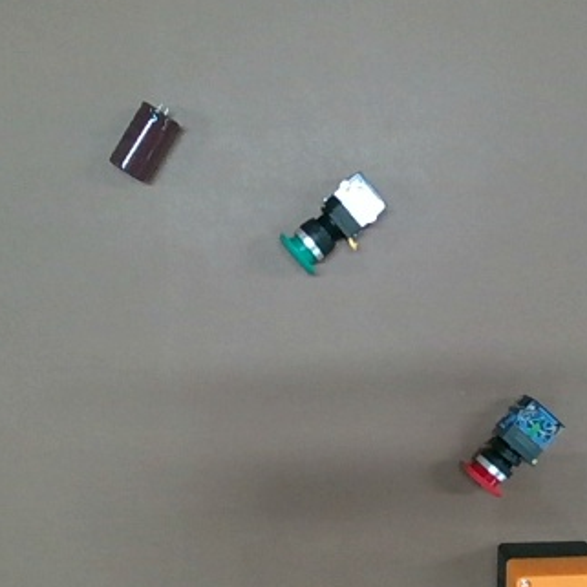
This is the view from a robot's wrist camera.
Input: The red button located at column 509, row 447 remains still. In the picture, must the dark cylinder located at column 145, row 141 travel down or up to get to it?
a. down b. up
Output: a.
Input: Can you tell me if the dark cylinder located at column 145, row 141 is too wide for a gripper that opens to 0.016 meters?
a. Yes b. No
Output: a.
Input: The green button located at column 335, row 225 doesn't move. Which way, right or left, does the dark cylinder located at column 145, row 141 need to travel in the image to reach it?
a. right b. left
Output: a.
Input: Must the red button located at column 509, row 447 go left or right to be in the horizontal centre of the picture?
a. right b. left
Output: b.
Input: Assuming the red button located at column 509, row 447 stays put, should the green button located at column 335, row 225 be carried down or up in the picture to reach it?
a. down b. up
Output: a.
